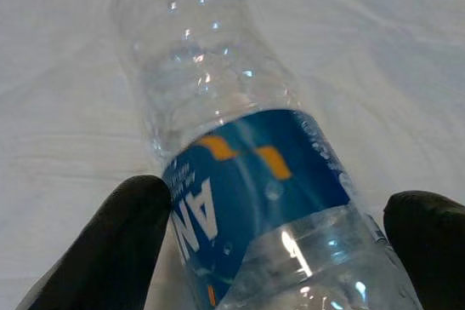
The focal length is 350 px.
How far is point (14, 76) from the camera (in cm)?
19.1
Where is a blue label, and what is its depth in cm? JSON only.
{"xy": [264, 171], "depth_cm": 8.7}
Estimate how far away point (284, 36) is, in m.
0.21
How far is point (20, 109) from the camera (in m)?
0.17
